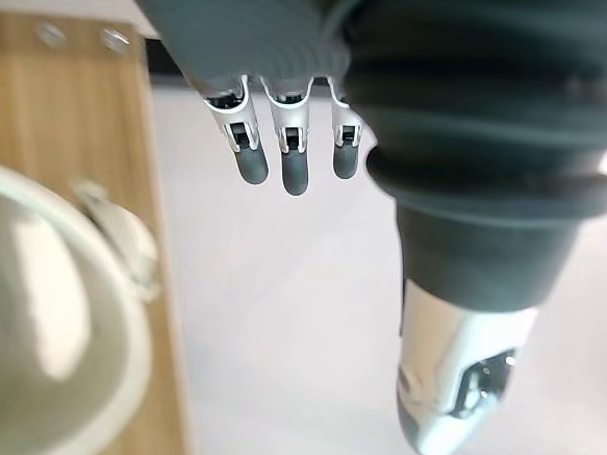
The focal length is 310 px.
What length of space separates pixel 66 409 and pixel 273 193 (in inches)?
5.55

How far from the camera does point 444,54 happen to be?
0.04 meters

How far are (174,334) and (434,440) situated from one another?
111mm

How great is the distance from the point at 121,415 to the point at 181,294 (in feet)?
0.22

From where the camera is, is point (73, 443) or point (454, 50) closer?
point (454, 50)

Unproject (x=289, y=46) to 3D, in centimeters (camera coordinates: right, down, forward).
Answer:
(-0.3, -3.5, 6.2)

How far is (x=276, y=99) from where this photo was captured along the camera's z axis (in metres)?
0.12

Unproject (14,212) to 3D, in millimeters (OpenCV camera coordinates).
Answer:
(-107, -5, 120)

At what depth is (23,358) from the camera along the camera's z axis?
12.2cm

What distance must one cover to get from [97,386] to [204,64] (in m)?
0.12

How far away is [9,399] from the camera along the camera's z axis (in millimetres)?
120

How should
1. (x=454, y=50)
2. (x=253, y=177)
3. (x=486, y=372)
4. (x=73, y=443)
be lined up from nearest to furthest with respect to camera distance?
(x=454, y=50) < (x=486, y=372) < (x=73, y=443) < (x=253, y=177)

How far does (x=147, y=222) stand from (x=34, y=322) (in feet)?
0.18

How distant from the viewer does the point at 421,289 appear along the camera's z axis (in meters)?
0.06

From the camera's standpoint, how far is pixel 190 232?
0.18m

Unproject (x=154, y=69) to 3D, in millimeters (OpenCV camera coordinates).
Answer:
(-75, -80, 162)

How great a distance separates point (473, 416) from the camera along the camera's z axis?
0.08m

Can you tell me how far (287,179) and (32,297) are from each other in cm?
11.4

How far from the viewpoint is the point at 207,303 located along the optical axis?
0.617 ft

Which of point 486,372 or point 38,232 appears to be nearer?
point 486,372

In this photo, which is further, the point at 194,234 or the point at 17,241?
the point at 194,234

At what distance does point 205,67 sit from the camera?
75 mm

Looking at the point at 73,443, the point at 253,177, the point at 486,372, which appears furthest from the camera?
the point at 253,177
